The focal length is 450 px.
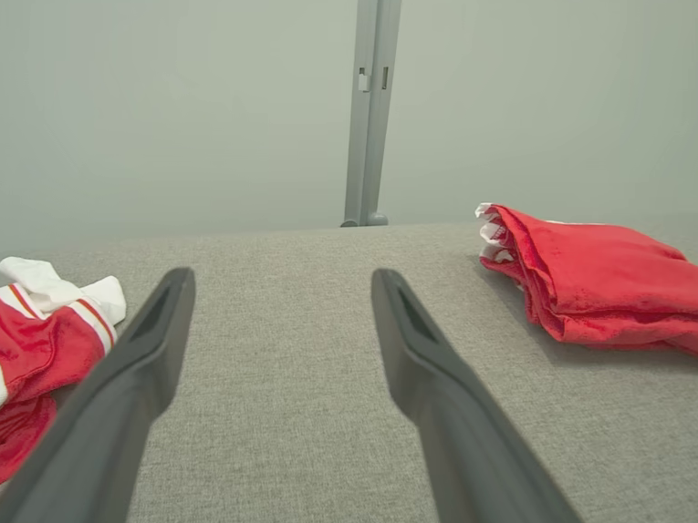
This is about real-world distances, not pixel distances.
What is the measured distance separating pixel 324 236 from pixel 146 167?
39.9 centimetres

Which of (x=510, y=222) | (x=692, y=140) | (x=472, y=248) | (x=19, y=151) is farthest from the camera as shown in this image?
(x=692, y=140)

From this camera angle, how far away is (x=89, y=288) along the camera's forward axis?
319mm

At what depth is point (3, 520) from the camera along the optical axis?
4.6 cm

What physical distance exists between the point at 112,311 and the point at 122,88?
0.47m

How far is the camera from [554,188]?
94.2 centimetres

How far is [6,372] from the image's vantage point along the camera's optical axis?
0.20 meters

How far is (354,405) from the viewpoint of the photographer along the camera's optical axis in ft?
0.87

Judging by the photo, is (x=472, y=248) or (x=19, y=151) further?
(x=19, y=151)

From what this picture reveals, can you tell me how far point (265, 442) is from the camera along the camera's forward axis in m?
0.24

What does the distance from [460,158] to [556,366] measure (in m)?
0.61

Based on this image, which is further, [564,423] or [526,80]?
[526,80]

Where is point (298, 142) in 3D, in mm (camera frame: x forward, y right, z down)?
(750, -84, -201)

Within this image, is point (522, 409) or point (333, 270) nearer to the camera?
point (522, 409)

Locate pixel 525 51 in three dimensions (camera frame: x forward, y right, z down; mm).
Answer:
(794, 289, -351)

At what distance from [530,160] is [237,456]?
0.83m

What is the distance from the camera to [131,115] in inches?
25.64

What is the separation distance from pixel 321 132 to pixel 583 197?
554 millimetres

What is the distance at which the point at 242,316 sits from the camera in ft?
1.07

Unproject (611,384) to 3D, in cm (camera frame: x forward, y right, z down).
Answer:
(30.5, 16.0, 7.6)

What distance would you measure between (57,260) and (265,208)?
42.6 cm

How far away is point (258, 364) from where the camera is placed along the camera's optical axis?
0.936 ft

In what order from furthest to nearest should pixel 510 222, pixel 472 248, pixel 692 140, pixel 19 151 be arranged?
pixel 692 140 > pixel 19 151 > pixel 472 248 > pixel 510 222
